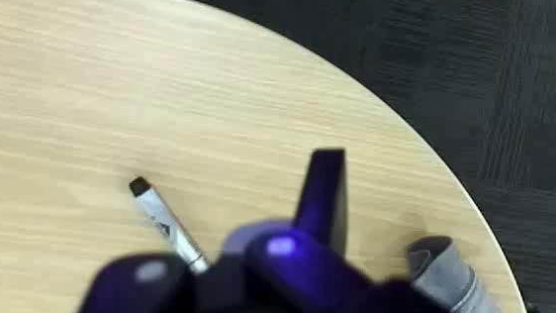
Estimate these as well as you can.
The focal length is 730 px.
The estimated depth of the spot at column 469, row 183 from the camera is 4.8 feet.
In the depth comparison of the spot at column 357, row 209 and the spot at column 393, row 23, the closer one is the spot at column 357, row 209.
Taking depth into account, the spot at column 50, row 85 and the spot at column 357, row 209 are 0.9 feet apart.
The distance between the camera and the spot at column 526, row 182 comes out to 4.8 feet.
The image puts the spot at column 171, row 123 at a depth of 2.1 feet.
